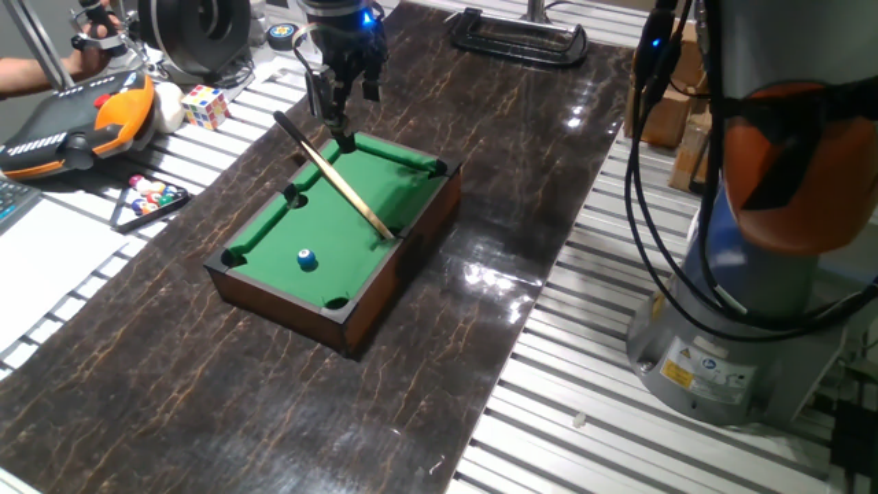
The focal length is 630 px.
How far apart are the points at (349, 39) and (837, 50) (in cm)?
48.0
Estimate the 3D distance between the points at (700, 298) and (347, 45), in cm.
48.1
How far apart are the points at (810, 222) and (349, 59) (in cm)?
52.0
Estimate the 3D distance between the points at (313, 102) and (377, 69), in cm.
11.7
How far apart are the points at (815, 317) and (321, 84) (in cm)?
59.0
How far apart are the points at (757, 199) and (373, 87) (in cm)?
51.8
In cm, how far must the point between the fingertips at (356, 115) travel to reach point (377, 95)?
4.5
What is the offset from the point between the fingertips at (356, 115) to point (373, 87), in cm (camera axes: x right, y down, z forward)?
2.3, -4.1, 1.0
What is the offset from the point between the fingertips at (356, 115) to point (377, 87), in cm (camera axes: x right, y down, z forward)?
2.9, -4.0, 0.6
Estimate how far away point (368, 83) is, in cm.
84.6
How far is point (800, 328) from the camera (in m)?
0.650
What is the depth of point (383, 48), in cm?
82.1
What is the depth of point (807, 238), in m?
0.491
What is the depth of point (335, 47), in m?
0.722
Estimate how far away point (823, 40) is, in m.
0.440
